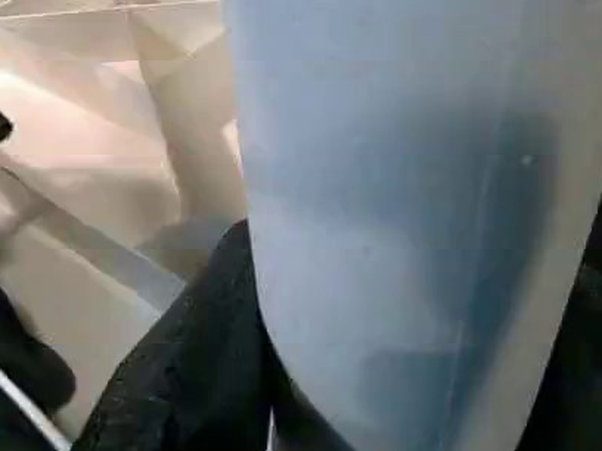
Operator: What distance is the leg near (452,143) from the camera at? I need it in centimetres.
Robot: 4.8 centimetres
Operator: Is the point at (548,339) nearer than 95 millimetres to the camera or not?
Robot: yes
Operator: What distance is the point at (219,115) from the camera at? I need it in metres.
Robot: 0.278 metres
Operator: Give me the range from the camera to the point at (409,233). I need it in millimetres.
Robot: 53 millimetres
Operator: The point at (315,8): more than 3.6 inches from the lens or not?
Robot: no
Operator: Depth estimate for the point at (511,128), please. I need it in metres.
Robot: 0.047 metres
